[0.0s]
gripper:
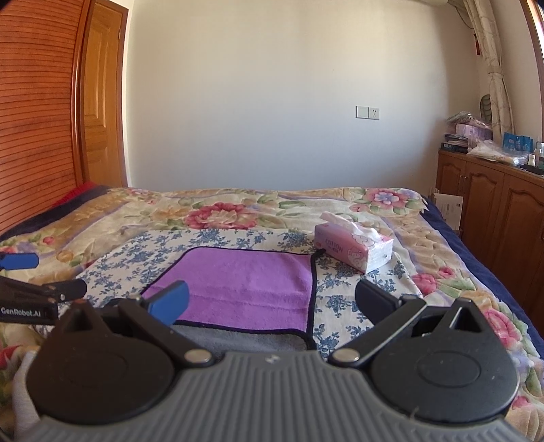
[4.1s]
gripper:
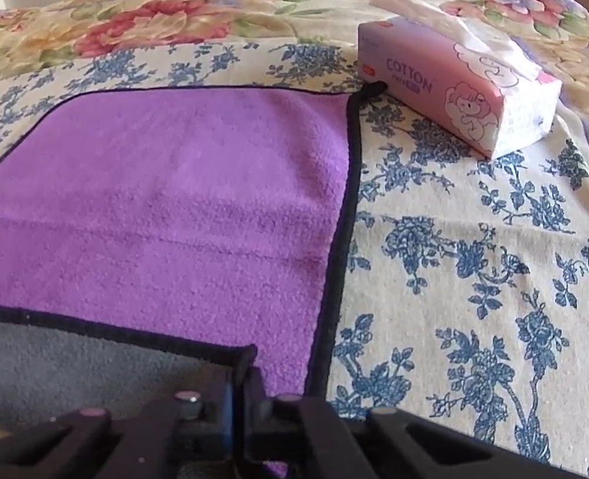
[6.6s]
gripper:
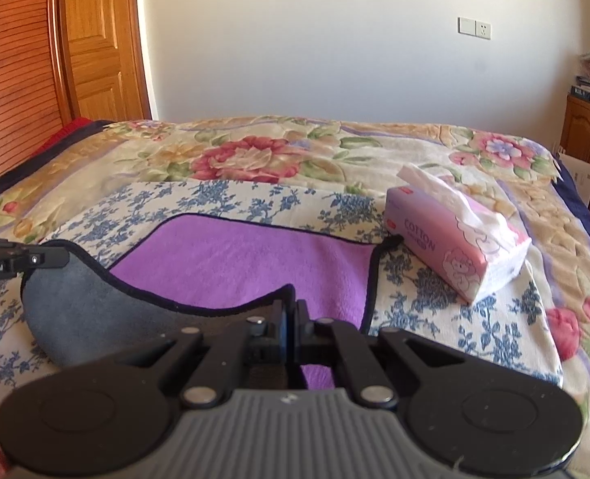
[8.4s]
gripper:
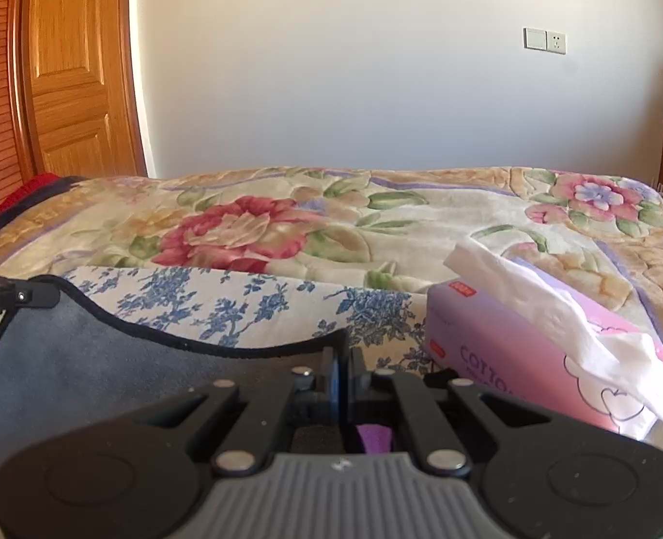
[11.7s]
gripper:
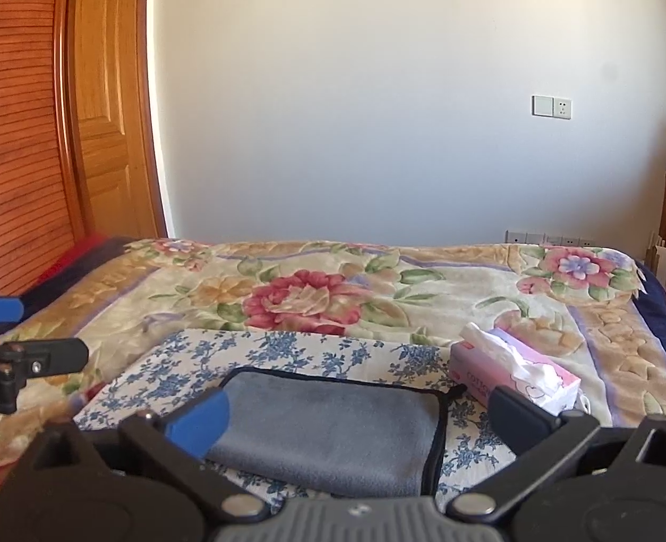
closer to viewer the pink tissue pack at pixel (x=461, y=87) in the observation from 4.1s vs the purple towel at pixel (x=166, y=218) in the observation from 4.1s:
the purple towel
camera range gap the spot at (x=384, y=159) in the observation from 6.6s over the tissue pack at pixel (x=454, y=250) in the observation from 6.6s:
1.2 feet
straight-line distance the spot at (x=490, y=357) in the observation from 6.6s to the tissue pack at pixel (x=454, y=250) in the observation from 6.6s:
0.3 feet
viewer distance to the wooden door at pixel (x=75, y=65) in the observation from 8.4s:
3.7 feet
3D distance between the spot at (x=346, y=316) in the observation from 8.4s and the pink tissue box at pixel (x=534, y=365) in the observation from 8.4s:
0.5 feet
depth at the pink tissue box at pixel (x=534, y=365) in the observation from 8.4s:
0.5 feet
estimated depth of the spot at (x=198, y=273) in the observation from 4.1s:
0.7 feet
